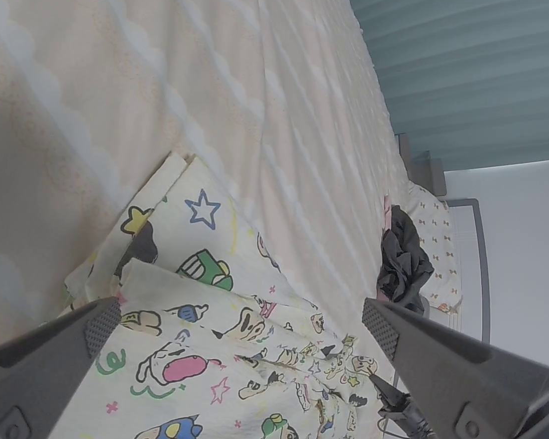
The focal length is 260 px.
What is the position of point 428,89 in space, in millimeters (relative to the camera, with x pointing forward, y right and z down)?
(1288, 928, -721)

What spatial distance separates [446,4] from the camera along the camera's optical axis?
2.841ft

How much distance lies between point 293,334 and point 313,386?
125mm

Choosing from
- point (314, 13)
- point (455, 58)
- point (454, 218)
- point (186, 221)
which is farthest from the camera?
point (454, 218)

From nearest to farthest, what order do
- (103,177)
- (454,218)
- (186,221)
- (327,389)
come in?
(103,177)
(186,221)
(327,389)
(454,218)

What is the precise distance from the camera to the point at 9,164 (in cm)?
8.2

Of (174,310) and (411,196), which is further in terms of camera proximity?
(411,196)

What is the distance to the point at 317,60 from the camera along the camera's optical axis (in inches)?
15.47

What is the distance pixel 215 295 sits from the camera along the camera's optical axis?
0.15 meters

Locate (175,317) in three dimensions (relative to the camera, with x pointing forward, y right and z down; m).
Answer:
(0.135, -0.053, 0.056)

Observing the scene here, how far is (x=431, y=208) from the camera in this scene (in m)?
1.38

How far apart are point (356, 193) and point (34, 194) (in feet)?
1.77

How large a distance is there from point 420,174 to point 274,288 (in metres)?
1.87

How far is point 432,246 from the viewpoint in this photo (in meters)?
1.29

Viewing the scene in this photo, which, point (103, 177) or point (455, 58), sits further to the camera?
point (455, 58)

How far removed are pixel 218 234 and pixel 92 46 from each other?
15.0 cm

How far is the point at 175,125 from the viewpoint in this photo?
167 mm

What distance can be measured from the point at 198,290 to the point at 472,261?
1.65m

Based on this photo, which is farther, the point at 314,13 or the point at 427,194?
the point at 427,194

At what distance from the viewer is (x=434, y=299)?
1189 millimetres

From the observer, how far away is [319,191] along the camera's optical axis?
381 mm

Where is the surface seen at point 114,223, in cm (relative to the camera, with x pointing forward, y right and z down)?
(13.3, -9.2, 0.5)

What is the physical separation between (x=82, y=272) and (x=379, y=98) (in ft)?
3.79
